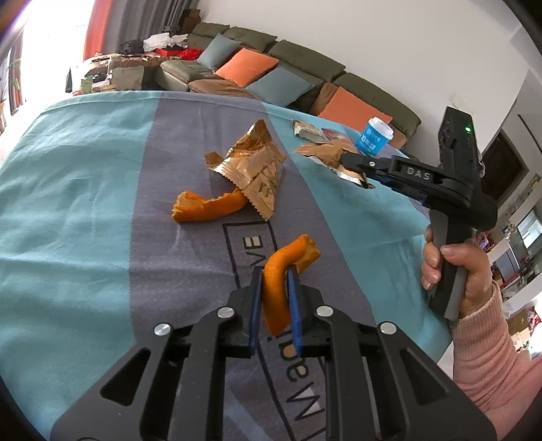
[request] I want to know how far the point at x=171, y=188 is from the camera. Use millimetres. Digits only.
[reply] 143
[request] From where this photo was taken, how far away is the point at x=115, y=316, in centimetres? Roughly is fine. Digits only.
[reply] 7
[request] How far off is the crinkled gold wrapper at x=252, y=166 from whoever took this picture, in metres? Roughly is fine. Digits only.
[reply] 0.16
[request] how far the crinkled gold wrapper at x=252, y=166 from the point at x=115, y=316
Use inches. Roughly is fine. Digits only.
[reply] 6
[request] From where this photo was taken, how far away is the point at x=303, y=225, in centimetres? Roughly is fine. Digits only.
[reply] 18
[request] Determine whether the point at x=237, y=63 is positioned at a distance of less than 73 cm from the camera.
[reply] no
